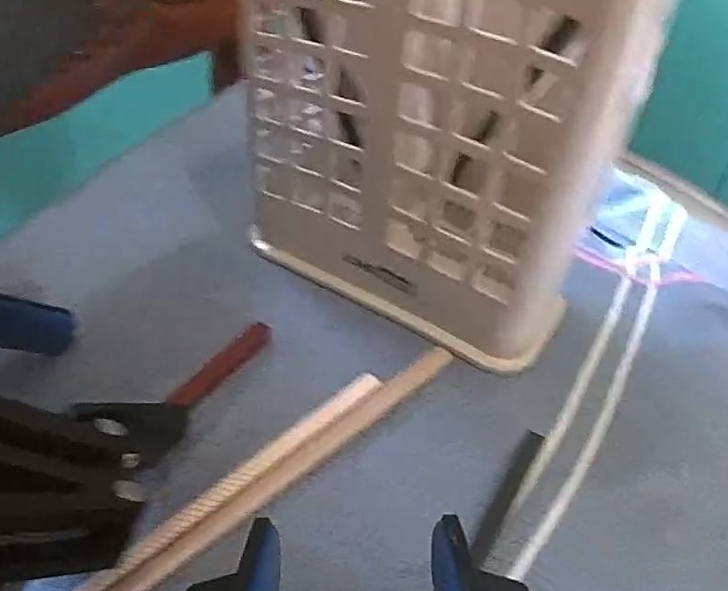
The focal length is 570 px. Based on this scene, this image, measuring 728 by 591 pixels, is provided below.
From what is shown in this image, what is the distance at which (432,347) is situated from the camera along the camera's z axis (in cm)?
21.6

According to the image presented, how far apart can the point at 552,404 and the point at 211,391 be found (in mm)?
123

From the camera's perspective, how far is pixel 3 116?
69 mm

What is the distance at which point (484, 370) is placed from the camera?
0.210 metres

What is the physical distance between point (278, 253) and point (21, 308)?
0.110 metres

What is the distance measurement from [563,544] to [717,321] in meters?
0.139

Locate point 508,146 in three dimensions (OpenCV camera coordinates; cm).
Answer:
(4.3, -4.6, 16.5)

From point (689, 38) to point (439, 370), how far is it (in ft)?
4.349

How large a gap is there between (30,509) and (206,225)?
7.23 inches

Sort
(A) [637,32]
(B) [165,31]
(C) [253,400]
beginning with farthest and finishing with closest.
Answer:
(B) [165,31] > (C) [253,400] > (A) [637,32]

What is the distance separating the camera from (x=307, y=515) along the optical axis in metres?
0.159

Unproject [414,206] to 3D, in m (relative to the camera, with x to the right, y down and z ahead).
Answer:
(0.017, -0.031, 0.198)

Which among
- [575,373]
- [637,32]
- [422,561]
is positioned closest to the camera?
[637,32]

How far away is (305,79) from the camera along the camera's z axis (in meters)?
0.193

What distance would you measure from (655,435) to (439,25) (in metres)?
0.160

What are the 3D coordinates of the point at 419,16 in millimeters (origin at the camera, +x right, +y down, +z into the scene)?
(16, -84, 155)

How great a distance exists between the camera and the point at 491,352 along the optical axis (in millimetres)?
213

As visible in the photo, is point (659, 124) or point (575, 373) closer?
point (575, 373)

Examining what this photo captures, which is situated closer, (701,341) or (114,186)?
(701,341)

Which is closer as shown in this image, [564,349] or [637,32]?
[637,32]

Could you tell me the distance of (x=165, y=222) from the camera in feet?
0.822

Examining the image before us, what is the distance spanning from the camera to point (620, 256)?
0.897 feet

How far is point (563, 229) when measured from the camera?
0.175 meters
